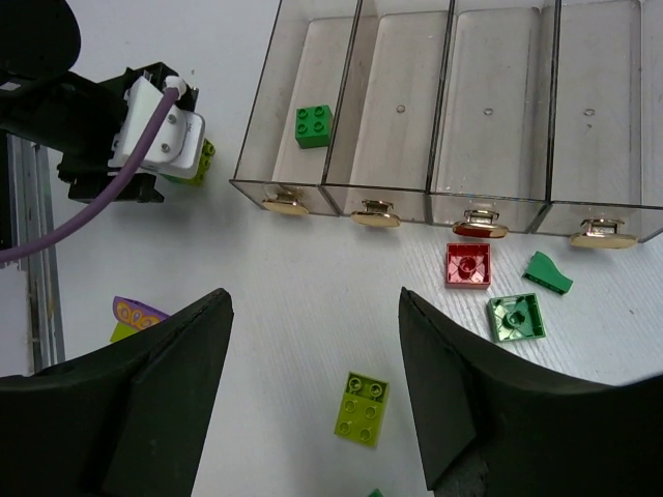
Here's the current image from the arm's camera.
The sideways correction needed to align the end effector with the dark green lego brick seen at [514, 316] is 14.1cm to the right.
Seen from the camera, the dark green lego brick seen at [514, 316] lies at a depth of 30.0cm.
